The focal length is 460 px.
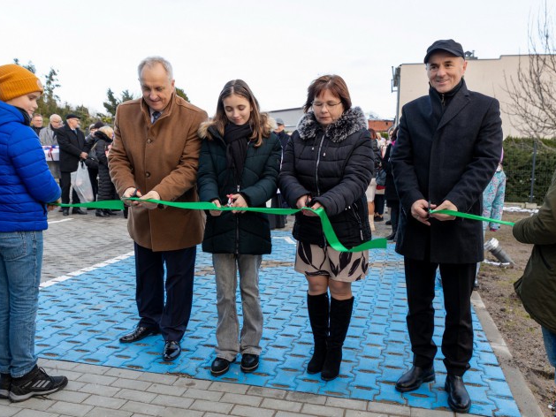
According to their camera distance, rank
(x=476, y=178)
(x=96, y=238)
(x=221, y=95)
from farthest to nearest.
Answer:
(x=96, y=238) → (x=221, y=95) → (x=476, y=178)

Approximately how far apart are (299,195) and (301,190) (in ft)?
0.18

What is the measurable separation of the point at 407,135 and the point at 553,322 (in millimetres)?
1503

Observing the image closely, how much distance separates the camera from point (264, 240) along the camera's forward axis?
136 inches

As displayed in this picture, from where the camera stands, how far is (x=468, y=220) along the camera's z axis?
2985 mm

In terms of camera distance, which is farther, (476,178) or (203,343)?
(203,343)

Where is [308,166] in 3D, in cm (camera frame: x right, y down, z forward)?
(22, -30, 329)

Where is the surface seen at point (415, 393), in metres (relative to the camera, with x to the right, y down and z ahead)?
(0.96, 1.29, 3.21)

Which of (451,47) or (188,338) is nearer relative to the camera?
(451,47)

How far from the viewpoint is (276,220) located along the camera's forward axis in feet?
33.3

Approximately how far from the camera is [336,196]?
305cm

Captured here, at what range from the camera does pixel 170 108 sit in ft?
11.9

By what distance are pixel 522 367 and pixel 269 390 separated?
6.97ft

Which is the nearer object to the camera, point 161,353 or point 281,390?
point 281,390

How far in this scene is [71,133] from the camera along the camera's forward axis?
38.0 feet

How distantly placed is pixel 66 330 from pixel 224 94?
2.70m

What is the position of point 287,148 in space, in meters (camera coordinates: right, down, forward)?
(0.07, -0.45, 3.46)

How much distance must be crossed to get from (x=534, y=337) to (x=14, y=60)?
56429mm

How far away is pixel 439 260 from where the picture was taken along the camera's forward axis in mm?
2962

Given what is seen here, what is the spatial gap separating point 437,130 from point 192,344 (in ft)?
8.76

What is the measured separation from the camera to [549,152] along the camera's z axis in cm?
1525

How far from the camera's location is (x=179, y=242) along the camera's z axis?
3752mm

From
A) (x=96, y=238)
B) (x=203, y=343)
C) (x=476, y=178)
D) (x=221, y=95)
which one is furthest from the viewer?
(x=96, y=238)
